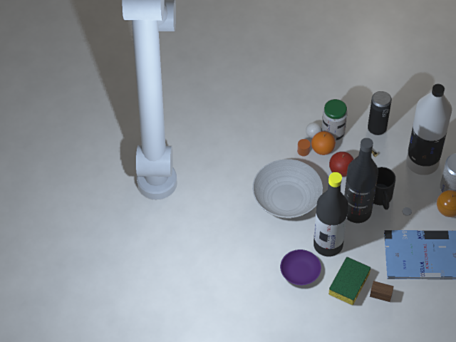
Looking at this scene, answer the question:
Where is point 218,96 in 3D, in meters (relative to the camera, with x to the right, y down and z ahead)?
(-0.027, -0.208, 3.126)

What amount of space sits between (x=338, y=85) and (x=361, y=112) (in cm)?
11.2

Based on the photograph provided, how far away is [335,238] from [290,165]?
0.278 metres

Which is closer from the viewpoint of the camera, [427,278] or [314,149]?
[427,278]

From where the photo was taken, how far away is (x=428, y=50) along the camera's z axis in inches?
126.29

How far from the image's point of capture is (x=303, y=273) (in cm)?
279.9

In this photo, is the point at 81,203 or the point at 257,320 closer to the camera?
the point at 257,320

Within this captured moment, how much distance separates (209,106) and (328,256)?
572 mm

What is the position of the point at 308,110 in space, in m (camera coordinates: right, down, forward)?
(0.223, -0.168, 3.094)

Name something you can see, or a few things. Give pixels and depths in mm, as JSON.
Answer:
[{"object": "bottle", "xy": [429, 132], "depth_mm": 2809}, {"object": "block", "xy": [381, 291], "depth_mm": 2733}]

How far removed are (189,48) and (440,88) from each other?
2.671 ft

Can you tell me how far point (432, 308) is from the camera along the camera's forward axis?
8.996 feet

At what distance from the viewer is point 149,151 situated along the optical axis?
281.6cm

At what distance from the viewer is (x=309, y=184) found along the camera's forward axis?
9.612 ft

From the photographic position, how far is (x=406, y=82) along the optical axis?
10.311ft

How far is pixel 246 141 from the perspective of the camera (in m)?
3.037

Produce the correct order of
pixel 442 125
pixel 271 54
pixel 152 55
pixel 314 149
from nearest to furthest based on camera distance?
pixel 152 55, pixel 442 125, pixel 314 149, pixel 271 54

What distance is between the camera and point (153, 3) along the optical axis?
2.512 metres
